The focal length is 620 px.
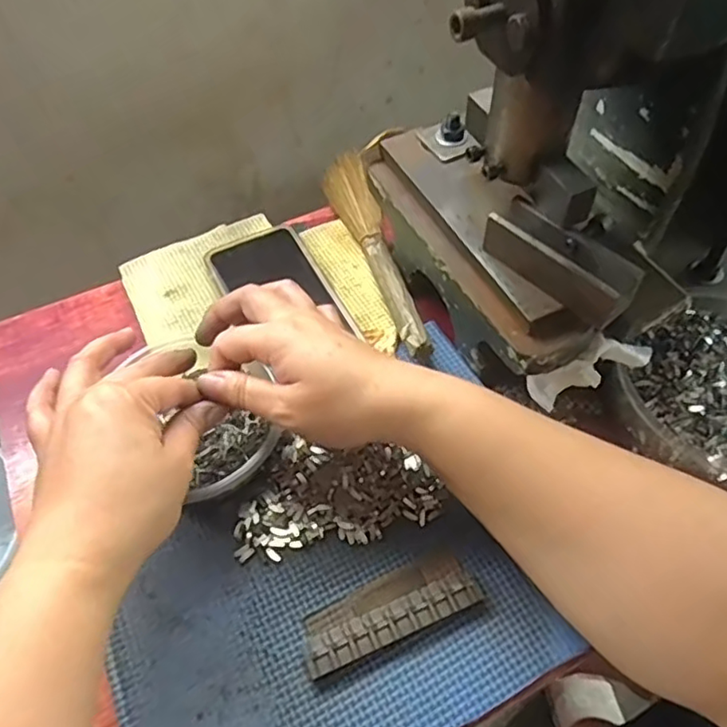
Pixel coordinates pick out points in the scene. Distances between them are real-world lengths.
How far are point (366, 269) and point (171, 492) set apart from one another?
0.26 meters

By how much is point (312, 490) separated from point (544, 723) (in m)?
0.78

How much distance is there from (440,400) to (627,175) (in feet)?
0.74

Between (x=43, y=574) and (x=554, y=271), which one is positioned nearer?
(x=43, y=574)

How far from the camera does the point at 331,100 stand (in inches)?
24.93

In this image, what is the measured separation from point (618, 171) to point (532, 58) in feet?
0.52

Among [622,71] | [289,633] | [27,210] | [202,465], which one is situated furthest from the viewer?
[27,210]

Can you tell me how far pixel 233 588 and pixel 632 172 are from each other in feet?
1.19

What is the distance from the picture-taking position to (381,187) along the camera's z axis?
0.46m

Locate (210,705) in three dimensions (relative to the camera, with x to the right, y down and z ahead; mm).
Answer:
(-79, 175, 315)

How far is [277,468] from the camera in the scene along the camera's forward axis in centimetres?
38.5

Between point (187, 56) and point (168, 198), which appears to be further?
point (168, 198)

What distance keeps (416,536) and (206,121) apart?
45.8 centimetres

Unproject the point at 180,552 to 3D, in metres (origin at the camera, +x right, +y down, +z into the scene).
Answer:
(-0.107, 0.111, 0.362)

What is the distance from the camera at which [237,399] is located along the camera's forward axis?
0.33 meters

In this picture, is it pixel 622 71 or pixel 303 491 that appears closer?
pixel 622 71

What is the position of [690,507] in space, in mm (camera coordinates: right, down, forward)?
(158, 70, 298)

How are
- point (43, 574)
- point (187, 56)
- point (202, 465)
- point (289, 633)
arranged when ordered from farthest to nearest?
point (187, 56)
point (202, 465)
point (289, 633)
point (43, 574)

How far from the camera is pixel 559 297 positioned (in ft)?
1.17

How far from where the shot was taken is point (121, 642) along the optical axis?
33.4 cm

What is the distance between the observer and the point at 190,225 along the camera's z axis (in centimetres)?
67.3

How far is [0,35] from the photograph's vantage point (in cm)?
50.3

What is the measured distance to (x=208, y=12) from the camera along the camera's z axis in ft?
1.77
